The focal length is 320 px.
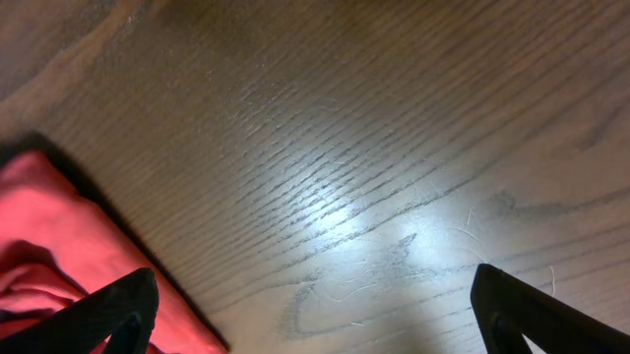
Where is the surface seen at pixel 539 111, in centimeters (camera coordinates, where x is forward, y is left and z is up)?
(16.0, -11.5, 3.2)

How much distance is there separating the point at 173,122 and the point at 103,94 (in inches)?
1.55

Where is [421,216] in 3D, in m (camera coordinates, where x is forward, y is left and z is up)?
(0.190, -0.065, -0.025)

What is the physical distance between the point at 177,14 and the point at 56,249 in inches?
6.98

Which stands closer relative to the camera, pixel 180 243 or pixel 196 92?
pixel 196 92

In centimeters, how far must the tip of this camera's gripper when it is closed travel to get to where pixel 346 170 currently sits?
9.5

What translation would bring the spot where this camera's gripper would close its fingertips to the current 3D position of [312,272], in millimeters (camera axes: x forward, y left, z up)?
(119, 0, -30)

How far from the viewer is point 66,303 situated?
0.753 ft

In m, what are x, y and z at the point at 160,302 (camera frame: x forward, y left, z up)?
(0.226, 0.108, -0.090)

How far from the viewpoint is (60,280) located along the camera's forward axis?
22.1 cm

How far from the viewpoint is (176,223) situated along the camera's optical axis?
20.4 centimetres

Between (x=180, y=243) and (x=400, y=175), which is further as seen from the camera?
(x=180, y=243)

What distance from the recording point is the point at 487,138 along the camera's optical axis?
16.7 cm

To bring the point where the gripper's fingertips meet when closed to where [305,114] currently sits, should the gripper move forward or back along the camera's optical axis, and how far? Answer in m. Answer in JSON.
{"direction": "forward", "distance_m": 0.073}

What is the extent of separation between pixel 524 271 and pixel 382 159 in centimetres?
12.2

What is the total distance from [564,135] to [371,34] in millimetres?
113

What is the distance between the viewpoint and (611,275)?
0.199 meters

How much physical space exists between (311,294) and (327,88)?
14.1 centimetres

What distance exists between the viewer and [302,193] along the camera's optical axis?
0.618ft

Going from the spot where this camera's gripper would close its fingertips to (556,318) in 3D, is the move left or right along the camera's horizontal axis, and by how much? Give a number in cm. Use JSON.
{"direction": "right", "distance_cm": 5.0}

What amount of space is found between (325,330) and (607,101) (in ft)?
0.718

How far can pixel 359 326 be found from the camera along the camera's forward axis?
0.763ft

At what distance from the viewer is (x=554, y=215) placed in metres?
0.184

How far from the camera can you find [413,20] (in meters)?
0.146

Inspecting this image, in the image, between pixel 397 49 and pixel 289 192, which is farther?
pixel 289 192
